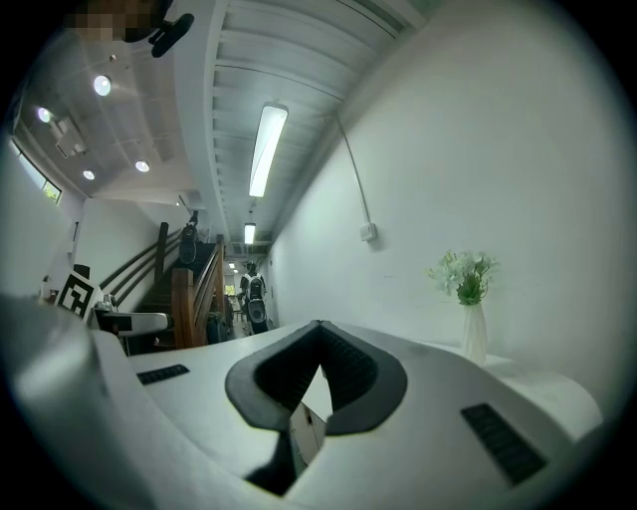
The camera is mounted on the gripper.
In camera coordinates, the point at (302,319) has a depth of 77.0 inches.
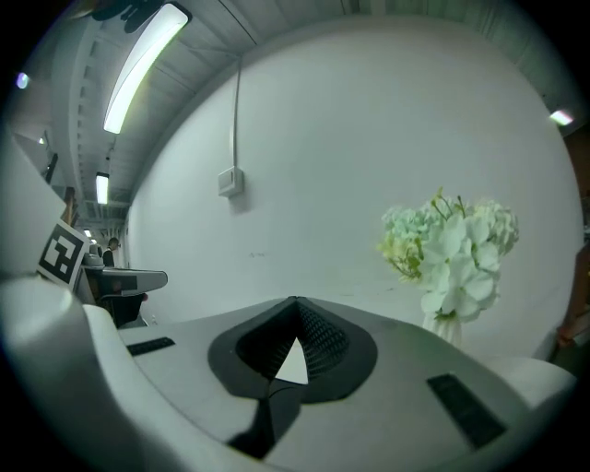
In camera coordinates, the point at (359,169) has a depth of 12.6 inches.
